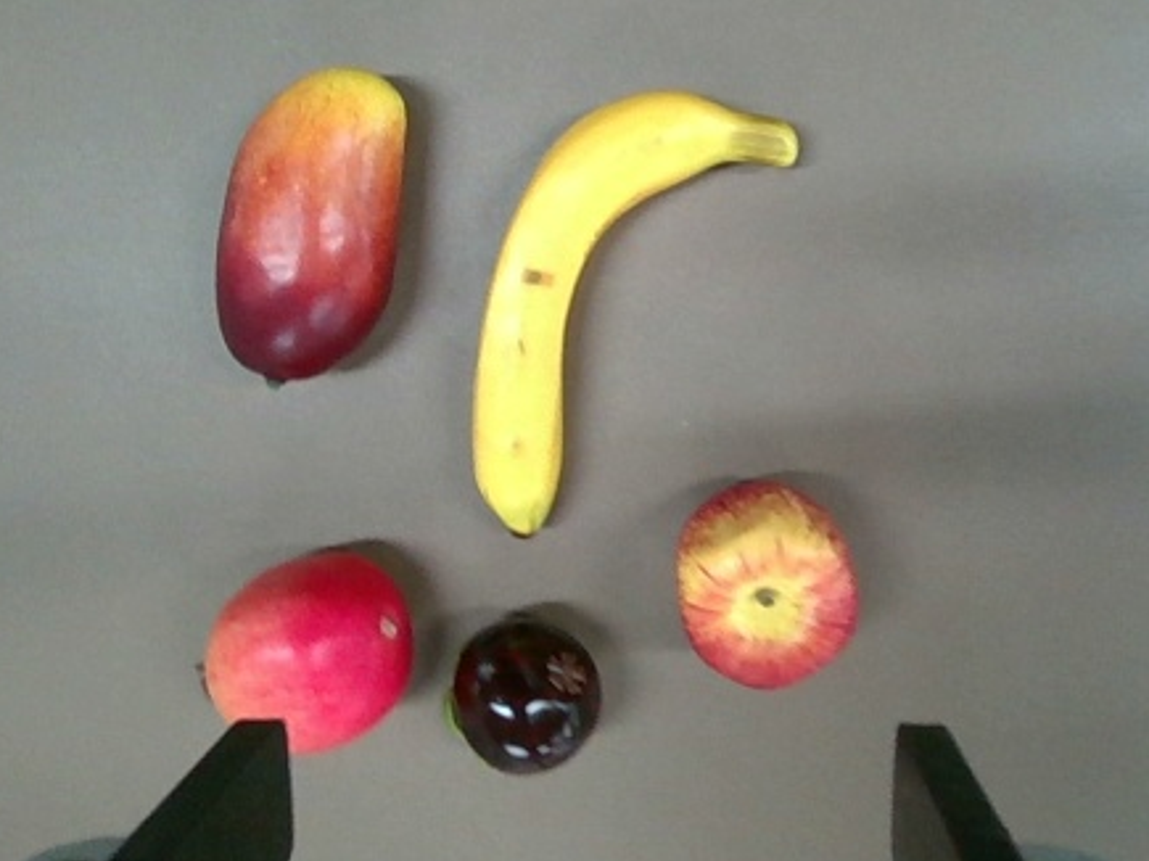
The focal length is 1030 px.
Tell me how wide the dark round fruit is. Tell me briefly.

Probably around 5.8 cm.

Width across the apple located at (767, 587), please. Tell me briefly.

Roughly 6.3 cm.

distance the yellow banana located at (651, 141) and the apple located at (767, 587)
Tell me briefly.

approx 16.6 cm

